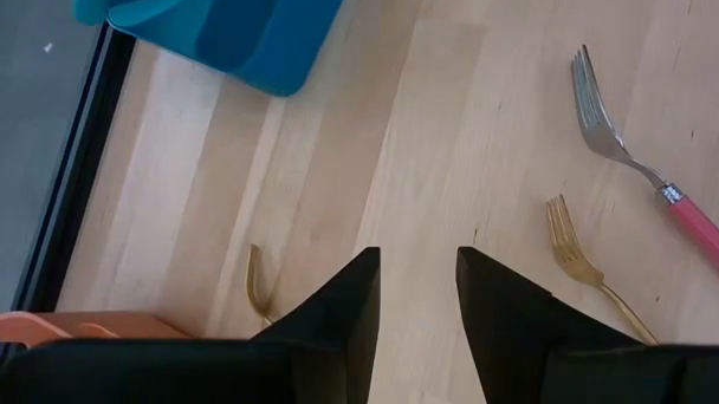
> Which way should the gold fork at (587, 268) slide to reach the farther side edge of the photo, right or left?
left
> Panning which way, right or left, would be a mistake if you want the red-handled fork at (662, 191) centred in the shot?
left
